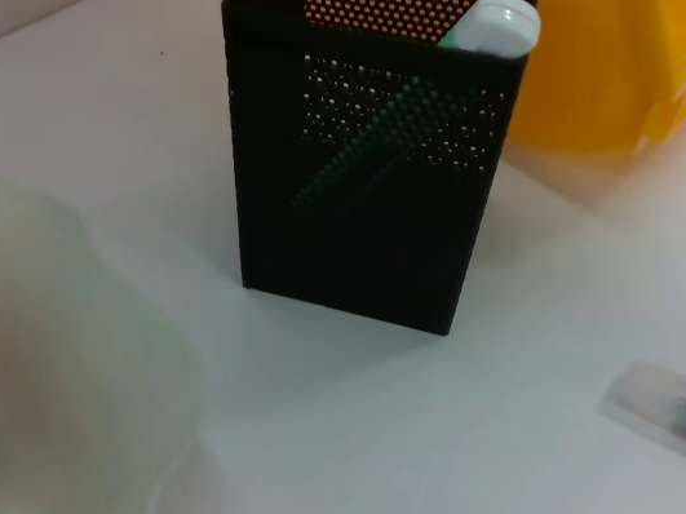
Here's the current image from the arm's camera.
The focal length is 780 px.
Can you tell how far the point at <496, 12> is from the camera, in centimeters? 17.1 cm
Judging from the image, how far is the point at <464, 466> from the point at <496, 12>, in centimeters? 12.6 cm
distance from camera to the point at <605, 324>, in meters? 0.262 m
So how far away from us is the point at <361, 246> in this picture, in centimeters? 23.1 cm
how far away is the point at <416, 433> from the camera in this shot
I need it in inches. 9.2 in
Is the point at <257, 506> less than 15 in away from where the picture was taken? Yep
